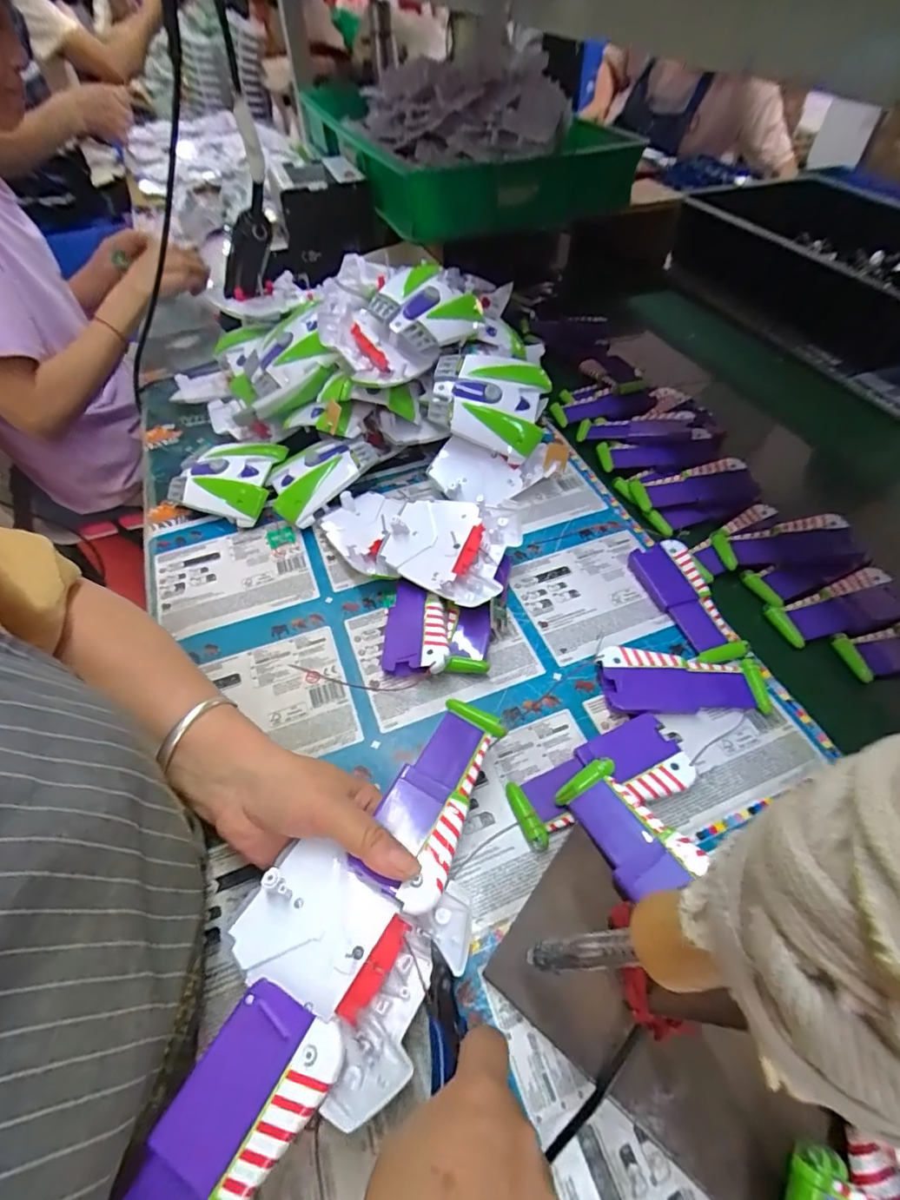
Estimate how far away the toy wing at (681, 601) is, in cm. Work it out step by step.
Endpoints: (653, 544), (726, 661)
True size ≈ 11.7 cm
Size in the image = sqrt((726 - 653)^2 + (661 - 544)^2) = 138 px
Focal length ≈ 510 px
Depth = focal length * true size / size in the image = 510 * 11.7 / 138 = 43.2 cm
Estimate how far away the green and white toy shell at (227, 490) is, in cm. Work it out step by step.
Endpoints: (172, 480), (262, 512)
True size ≈ 9.8 cm
Size in the image = sqrt((262 - 172)^2 + (512 - 480)^2) = 96 px
Depth = focal length * true size / size in the image = 510 * 9.8 / 96 = 52.1 cm
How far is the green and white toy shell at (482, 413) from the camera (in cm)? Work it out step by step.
Endpoints: (428, 408), (543, 434)
True size ≈ 11.6 cm
Size in the image = sqrt((543 - 428)^2 + (434 - 408)^2) = 118 px
Depth = focal length * true size / size in the image = 510 * 11.6 / 118 = 50.1 cm
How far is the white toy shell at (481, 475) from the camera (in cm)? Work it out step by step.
Endpoints: (435, 456), (520, 492)
True size ≈ 9.1 cm
Size in the image = sqrt((520 - 435)^2 + (492 - 456)^2) = 92 px
Depth = focal length * true size / size in the image = 510 * 9.1 / 92 = 50.4 cm
